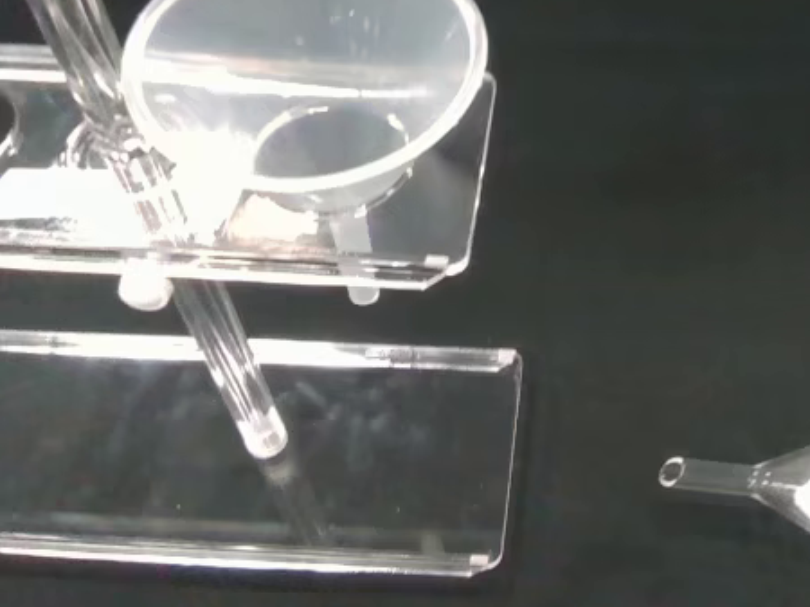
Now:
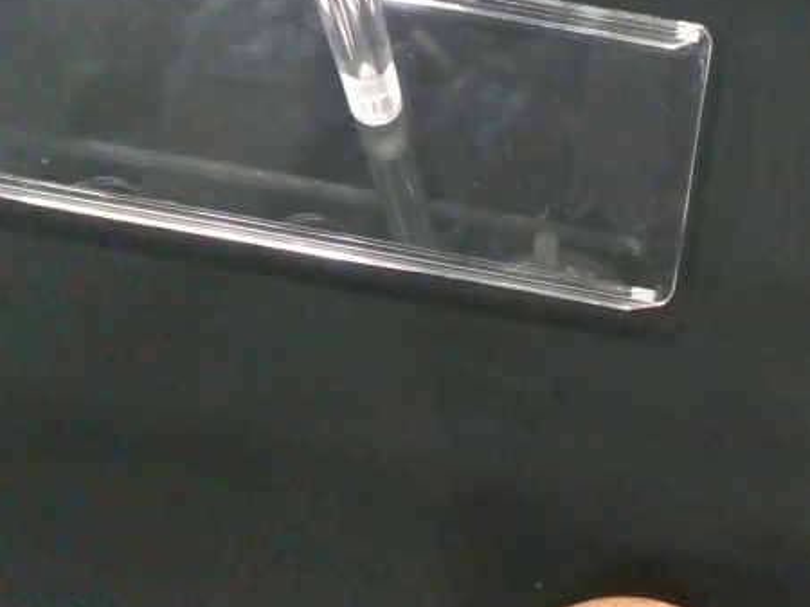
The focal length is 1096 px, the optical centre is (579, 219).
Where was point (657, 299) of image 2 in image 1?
[490, 562]
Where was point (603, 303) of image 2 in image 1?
[449, 572]
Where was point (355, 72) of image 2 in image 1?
[246, 418]
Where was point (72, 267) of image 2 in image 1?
[34, 599]
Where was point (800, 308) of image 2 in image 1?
[604, 556]
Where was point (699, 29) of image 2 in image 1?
[513, 353]
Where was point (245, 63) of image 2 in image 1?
[169, 425]
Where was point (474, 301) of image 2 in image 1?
[348, 585]
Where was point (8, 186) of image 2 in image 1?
out of view
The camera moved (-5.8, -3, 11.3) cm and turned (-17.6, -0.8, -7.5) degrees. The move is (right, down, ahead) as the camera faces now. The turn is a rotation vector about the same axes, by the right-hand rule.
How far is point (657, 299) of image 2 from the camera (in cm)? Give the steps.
In image 1: (490, 562)
Lens distortion: small
Corrected for the turn = (490, 562) rotated by (17.6, 0.8, 7.5) degrees = (489, 203)
Shift in x = 489 - 657 = -168 px
Pixels from centre = 489 - 579 = -90 px
Depth = (focal length × move right - pixels from centre × move ahead) / shift = (1096 × (-5.8) - (-90) × 11.3) / (-168) = (-6356.8 - (-1017)) / (-168) = -5339.8 / (-168) = 31.8 cm
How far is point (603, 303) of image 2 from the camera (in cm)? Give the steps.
In image 1: (449, 572)
Lens distortion: small
Corrected for the turn = (449, 572) rotated by (17.6, 0.8, 7.5) degrees = (449, 207)
Shift in x = 449 - 603 = -154 px
Pixels from centre = 449 - 579 = -130 px
Depth = (focal length × move right - pixels from centre × move ahead) / shift = (1096 × (-5.8) - (-130) × 11.3) / (-154) = (-6356.8 - (-1469)) / (-154) = -4887.8 / (-154) = 31.7 cm
